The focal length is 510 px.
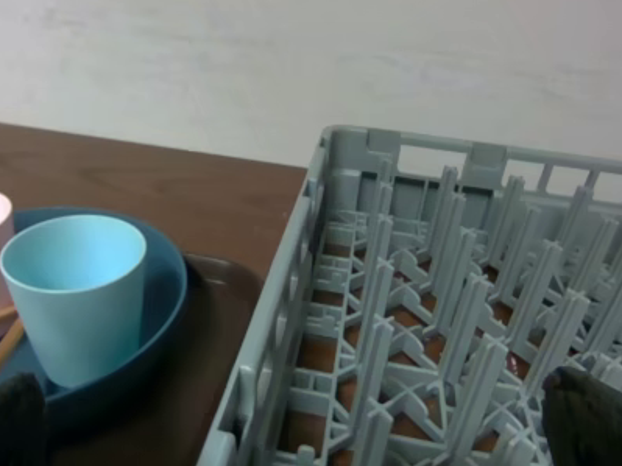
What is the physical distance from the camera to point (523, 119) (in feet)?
1.871

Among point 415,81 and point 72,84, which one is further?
point 72,84

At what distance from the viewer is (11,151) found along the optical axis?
591mm

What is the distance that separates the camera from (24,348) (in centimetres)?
31.9

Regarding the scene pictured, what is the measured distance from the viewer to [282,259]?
268mm

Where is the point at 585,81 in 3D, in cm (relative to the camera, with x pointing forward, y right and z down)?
(54.4, 28.8, -15.9)

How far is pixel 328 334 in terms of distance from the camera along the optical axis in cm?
35.7

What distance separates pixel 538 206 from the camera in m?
0.462

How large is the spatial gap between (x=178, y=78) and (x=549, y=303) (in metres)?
0.470

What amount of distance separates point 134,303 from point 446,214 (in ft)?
0.902

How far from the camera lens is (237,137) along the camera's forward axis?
631 mm

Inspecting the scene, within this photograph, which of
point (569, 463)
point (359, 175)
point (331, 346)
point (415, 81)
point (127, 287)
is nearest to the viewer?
point (569, 463)

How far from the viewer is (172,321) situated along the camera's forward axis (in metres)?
0.288

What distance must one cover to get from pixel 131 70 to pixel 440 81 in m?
0.368

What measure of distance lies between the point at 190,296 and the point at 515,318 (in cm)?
23.7

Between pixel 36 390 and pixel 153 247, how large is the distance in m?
0.283

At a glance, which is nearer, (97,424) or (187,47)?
(97,424)

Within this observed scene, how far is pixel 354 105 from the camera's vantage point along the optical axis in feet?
1.936

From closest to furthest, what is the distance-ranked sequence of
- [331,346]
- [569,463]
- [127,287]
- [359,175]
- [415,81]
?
[569,463]
[127,287]
[331,346]
[359,175]
[415,81]

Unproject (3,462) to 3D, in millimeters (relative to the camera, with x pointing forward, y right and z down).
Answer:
(79, -50, 37)

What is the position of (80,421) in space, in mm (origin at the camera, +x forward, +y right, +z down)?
(262, -123, 100)

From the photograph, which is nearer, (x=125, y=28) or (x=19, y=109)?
(x=125, y=28)

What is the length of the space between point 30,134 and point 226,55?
0.286 m
